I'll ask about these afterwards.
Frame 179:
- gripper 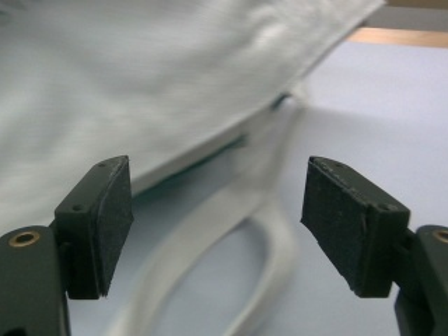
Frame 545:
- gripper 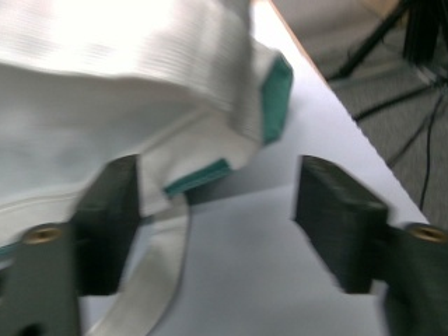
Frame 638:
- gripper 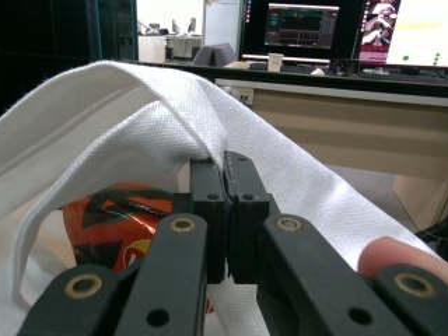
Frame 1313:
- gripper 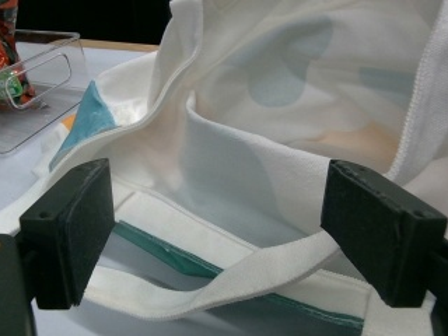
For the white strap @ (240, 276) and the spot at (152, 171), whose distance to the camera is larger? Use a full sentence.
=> When the white strap @ (240, 276) and the spot at (152, 171) are compared by camera distance, the farther is the spot at (152, 171).
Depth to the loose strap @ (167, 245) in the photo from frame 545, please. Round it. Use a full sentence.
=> In camera coordinates, the loose strap @ (167, 245) in the photo from frame 545 has a depth of 18 cm.
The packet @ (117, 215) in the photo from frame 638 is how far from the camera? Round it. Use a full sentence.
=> From where the picture was taken, the packet @ (117, 215) in the photo from frame 638 is about 18 cm away.
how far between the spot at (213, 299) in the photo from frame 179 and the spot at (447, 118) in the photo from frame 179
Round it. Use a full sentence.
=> The actual distance between the spot at (213, 299) in the photo from frame 179 and the spot at (447, 118) in the photo from frame 179 is close to 23 cm.
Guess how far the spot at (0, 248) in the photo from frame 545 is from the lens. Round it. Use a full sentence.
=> From the lens, the spot at (0, 248) in the photo from frame 545 is about 18 cm away.
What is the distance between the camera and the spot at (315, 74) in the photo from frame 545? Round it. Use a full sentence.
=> The range from the camera to the spot at (315, 74) in the photo from frame 545 is 26 cm.
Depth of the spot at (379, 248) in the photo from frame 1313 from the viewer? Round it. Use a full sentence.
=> The range from the camera to the spot at (379, 248) in the photo from frame 1313 is 8 cm.
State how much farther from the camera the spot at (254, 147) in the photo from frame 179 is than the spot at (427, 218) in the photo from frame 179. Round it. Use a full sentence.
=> The camera's distance to the spot at (254, 147) in the photo from frame 179 is greater than its distance to the spot at (427, 218) in the photo from frame 179 by 4 cm.
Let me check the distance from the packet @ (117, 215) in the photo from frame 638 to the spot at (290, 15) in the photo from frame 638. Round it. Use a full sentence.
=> The distance separating the packet @ (117, 215) in the photo from frame 638 and the spot at (290, 15) in the photo from frame 638 is roughly 178 cm.
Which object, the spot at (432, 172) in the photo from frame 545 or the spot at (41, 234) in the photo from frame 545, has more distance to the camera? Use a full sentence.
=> Given the spot at (432, 172) in the photo from frame 545 and the spot at (41, 234) in the photo from frame 545, the farther one from the lens is the spot at (432, 172) in the photo from frame 545.
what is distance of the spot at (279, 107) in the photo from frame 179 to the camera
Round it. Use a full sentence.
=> The spot at (279, 107) in the photo from frame 179 has a depth from the camera of 27 cm.
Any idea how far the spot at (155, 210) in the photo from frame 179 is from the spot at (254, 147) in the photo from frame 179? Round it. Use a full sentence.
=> The spot at (254, 147) in the photo from frame 179 lies at a distance from the spot at (155, 210) in the photo from frame 179 of about 9 cm.
